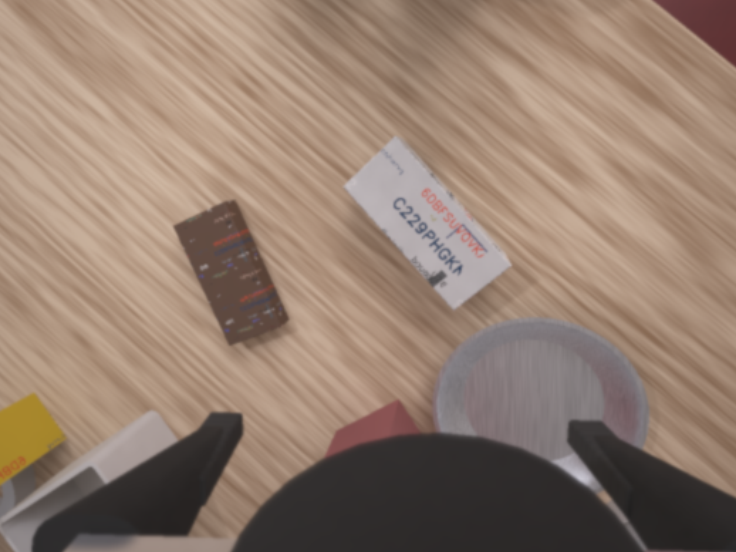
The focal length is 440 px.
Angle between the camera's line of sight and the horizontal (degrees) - 71 deg
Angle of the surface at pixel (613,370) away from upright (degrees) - 53 deg
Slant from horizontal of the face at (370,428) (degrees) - 90 deg
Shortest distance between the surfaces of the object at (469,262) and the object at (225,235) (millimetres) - 102 mm
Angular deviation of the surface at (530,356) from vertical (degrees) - 90 deg
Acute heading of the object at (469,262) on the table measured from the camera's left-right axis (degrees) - 47 deg
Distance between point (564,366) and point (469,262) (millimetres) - 123 mm
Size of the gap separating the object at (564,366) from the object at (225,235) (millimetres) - 133 mm
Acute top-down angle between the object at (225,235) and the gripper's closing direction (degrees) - 66 deg
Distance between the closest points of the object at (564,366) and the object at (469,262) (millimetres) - 29 mm
